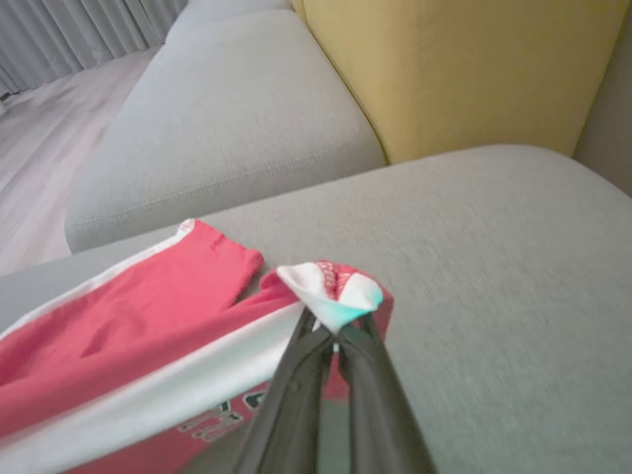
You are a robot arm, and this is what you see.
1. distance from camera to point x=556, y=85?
0.431 m.
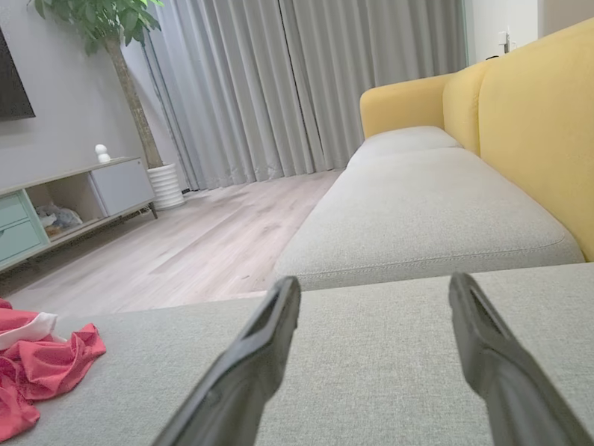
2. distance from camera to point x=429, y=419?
0.224 m.
